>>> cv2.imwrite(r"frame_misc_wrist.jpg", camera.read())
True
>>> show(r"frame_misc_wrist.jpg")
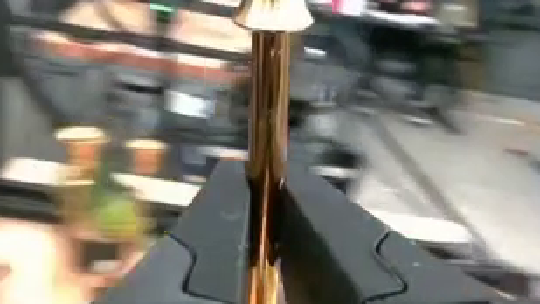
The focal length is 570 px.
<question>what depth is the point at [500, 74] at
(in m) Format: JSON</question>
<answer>{"estimate_m": 4.38}</answer>
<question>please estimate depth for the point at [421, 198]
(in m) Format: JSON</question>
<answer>{"estimate_m": 3.20}</answer>
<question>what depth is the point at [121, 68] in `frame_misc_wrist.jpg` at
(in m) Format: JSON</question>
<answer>{"estimate_m": 1.68}</answer>
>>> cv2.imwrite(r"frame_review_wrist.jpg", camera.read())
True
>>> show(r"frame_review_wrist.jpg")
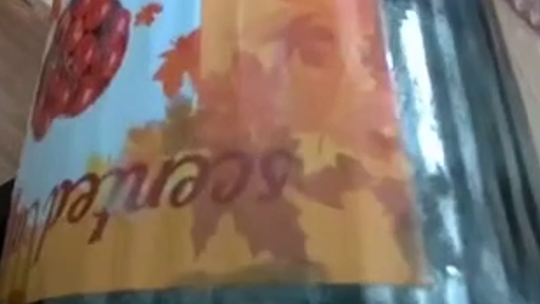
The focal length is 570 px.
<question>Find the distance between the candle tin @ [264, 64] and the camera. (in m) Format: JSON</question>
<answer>{"estimate_m": 0.07}</answer>
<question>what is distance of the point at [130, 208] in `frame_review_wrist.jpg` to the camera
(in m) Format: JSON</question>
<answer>{"estimate_m": 0.06}</answer>
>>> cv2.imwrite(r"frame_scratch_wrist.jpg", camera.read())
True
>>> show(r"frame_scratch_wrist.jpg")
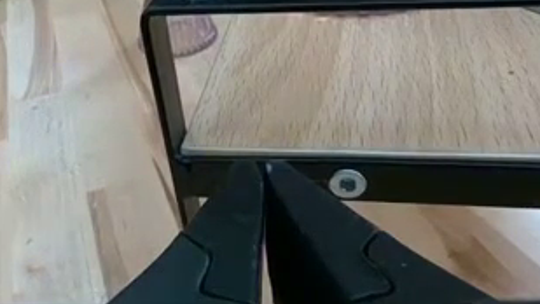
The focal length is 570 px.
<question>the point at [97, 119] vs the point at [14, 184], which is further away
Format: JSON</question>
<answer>{"estimate": "point at [97, 119]"}</answer>
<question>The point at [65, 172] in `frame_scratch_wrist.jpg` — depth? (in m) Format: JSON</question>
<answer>{"estimate_m": 0.35}</answer>
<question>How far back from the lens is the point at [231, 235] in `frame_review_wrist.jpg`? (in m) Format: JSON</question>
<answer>{"estimate_m": 0.06}</answer>
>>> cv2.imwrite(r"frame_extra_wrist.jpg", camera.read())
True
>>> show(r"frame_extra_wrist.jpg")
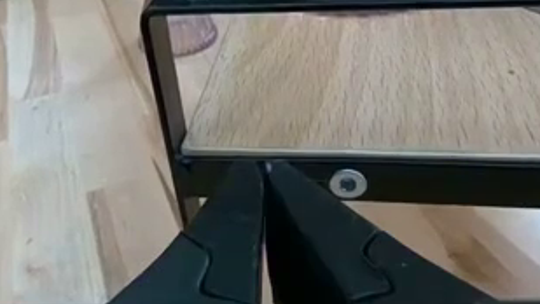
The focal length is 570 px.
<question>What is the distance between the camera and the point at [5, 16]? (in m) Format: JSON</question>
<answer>{"estimate_m": 0.56}</answer>
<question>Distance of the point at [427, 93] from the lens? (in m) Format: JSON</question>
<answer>{"estimate_m": 0.13}</answer>
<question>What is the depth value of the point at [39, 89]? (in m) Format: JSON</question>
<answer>{"estimate_m": 0.43}</answer>
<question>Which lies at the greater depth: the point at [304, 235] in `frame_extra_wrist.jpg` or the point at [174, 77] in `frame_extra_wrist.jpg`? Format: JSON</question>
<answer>{"estimate": "point at [174, 77] in `frame_extra_wrist.jpg`"}</answer>
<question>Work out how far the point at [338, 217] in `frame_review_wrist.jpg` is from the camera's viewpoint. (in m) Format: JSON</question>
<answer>{"estimate_m": 0.06}</answer>
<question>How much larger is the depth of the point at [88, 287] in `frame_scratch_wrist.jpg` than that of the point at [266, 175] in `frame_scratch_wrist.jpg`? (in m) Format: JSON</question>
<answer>{"estimate_m": 0.18}</answer>
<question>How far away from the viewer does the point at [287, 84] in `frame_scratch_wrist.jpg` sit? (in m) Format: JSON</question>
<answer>{"estimate_m": 0.13}</answer>
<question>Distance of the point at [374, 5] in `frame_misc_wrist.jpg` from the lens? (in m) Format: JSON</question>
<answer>{"estimate_m": 4.08}</answer>
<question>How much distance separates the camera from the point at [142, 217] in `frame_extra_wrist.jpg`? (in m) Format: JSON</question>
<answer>{"estimate_m": 0.31}</answer>
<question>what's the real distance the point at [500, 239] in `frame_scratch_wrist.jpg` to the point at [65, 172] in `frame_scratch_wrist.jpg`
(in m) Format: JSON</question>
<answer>{"estimate_m": 0.25}</answer>
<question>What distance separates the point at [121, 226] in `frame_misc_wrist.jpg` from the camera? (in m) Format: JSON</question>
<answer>{"estimate_m": 0.66}</answer>
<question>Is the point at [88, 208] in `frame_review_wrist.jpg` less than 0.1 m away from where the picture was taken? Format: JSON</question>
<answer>{"estimate": true}</answer>
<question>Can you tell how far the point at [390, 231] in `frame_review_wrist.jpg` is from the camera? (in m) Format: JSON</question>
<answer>{"estimate_m": 0.06}</answer>
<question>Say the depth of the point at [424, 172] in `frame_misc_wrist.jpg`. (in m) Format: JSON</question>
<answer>{"estimate_m": 3.54}</answer>
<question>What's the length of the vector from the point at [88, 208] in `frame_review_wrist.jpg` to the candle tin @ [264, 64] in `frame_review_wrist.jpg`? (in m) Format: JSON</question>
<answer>{"estimate_m": 0.03}</answer>
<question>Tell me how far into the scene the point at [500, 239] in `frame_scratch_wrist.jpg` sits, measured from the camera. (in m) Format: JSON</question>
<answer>{"estimate_m": 0.29}</answer>
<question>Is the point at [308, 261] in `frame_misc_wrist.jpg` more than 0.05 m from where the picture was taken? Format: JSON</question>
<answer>{"estimate": true}</answer>
